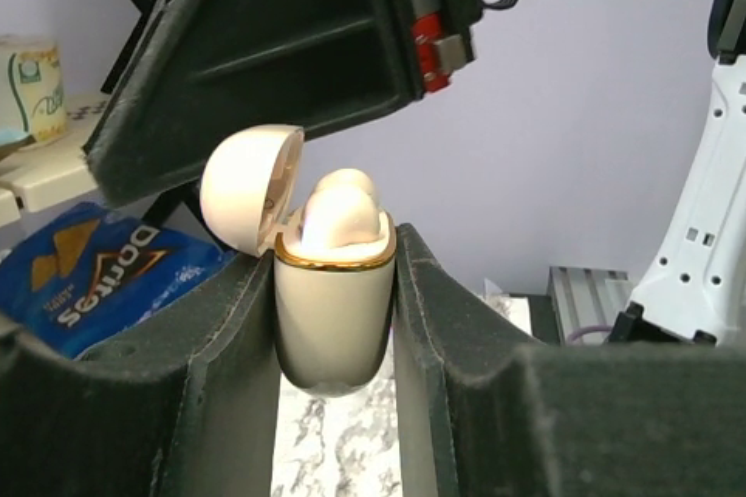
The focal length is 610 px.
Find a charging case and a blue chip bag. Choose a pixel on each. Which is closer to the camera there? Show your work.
Charging case: pixel (331, 296), depth ~ 10.4 cm
Blue chip bag: pixel (98, 271), depth ~ 64.9 cm
Compare the depths: 10.4 < 64.9
Answer: charging case
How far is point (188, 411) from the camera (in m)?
0.06
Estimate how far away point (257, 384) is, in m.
0.10
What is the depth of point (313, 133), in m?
0.15
